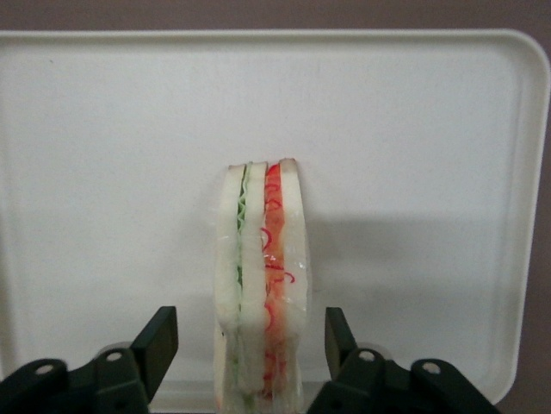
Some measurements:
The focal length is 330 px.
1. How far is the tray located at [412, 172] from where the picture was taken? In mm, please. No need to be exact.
Approx. 230 mm
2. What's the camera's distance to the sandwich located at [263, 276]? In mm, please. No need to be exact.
Approx. 158 mm
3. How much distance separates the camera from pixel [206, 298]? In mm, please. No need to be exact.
Approx. 244 mm
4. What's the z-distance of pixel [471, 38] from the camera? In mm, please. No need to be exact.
Approx. 217 mm
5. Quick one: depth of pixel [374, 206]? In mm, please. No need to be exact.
Approx. 234 mm
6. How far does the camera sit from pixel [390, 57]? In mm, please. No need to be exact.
Approx. 219 mm
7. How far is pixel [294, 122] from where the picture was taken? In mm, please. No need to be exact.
Approx. 225 mm
